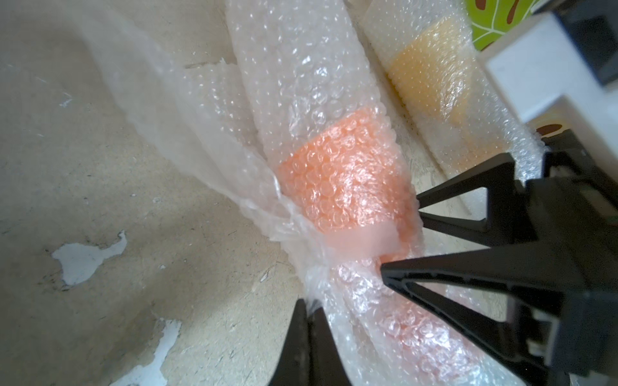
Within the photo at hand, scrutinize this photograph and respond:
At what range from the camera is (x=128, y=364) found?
115 millimetres

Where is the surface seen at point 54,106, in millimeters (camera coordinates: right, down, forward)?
(-149, -46, 127)

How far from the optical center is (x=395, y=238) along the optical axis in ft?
0.464

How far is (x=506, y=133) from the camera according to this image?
0.242 m

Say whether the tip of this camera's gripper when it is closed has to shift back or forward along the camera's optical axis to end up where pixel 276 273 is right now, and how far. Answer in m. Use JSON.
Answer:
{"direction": "forward", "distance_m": 0.069}

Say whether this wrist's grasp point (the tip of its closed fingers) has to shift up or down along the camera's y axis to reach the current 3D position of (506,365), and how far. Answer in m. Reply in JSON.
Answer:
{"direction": "down", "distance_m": 0.027}

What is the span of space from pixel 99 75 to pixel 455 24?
333 mm

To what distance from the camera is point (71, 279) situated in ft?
0.370

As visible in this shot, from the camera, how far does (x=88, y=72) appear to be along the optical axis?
0.139 m

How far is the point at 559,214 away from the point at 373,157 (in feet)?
0.283

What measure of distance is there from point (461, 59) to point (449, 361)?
0.277m

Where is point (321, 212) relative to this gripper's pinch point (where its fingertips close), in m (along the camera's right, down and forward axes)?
(0.009, -0.037, 0.046)

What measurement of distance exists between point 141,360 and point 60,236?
2.99 inches

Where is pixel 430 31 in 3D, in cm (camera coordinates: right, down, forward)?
(13.8, -16.7, 24.3)

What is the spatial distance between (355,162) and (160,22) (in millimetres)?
185

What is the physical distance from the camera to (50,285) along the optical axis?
0.357ft

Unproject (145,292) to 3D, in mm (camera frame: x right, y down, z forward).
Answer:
(-94, 56, 126)

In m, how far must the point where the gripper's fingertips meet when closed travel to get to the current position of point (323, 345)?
0.027

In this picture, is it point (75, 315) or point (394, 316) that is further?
point (394, 316)

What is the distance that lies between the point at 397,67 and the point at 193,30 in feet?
0.761

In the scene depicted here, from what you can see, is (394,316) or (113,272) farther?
(394,316)

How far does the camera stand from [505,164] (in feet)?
0.451

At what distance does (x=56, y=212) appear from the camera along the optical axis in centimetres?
11.6

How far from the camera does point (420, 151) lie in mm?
304
